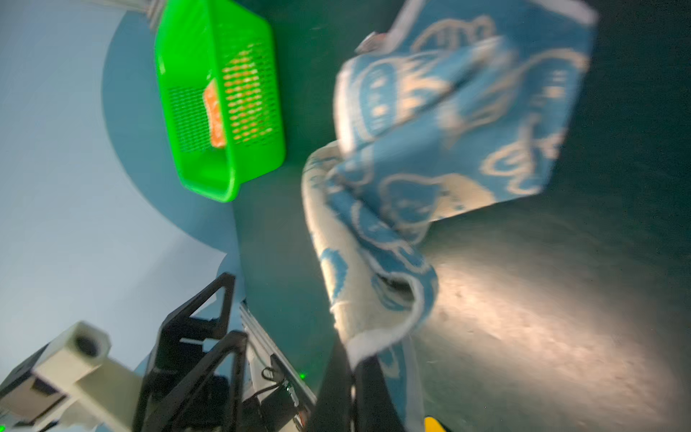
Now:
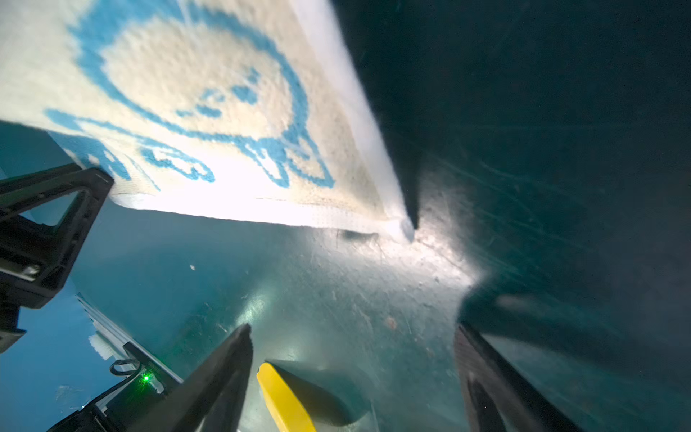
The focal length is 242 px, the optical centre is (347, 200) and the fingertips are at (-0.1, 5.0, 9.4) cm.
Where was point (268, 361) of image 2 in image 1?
[431, 416]
